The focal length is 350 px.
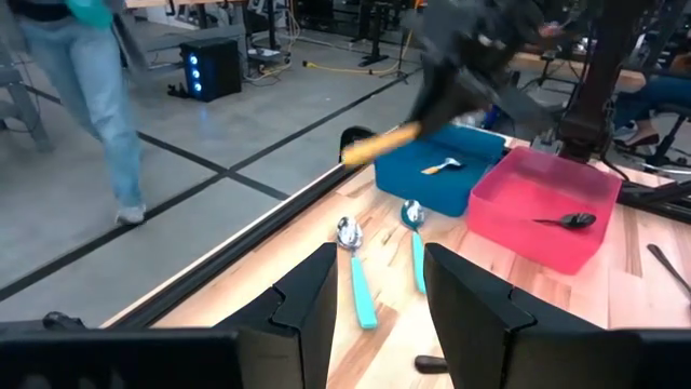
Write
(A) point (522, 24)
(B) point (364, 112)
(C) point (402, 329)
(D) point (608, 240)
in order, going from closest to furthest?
(A) point (522, 24) → (C) point (402, 329) → (D) point (608, 240) → (B) point (364, 112)

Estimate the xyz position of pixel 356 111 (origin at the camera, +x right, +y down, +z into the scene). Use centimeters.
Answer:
(7.1, -79.1, 322.3)

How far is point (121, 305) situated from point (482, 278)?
5.465 ft

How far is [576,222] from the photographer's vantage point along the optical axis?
577 millimetres

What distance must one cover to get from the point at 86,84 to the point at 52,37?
0.688 feet

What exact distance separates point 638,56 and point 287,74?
330.0cm

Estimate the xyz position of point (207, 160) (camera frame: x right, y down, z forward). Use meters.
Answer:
(-0.958, -0.253, 2.364)

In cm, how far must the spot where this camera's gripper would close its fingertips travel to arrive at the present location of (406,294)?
36.0

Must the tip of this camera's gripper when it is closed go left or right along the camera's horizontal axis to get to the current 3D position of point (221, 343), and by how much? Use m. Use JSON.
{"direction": "left", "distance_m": 0.023}

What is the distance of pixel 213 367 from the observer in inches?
1.42

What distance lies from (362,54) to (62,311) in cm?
455.3

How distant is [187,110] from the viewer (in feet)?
10.01

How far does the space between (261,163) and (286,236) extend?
6.341 ft

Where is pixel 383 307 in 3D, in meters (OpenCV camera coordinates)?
(0.043, 0.135, 0.430)

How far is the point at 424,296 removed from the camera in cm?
44.8

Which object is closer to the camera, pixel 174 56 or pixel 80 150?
pixel 80 150

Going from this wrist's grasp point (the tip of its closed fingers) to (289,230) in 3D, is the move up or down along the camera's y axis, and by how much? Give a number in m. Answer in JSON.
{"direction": "down", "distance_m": 0.032}

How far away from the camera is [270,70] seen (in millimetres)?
4078

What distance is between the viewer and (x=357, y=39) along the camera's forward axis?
544.3 centimetres

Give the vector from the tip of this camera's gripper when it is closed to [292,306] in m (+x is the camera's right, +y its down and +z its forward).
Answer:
(-0.021, 0.001, -0.043)

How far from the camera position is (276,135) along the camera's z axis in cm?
273.6

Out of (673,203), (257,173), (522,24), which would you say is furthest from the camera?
(257,173)

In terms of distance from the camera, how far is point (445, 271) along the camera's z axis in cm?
8.7

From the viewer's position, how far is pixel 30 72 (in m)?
3.64

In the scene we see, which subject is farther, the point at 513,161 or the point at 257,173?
the point at 257,173

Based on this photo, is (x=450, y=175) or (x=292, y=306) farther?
(x=450, y=175)

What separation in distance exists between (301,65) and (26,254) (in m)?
3.52
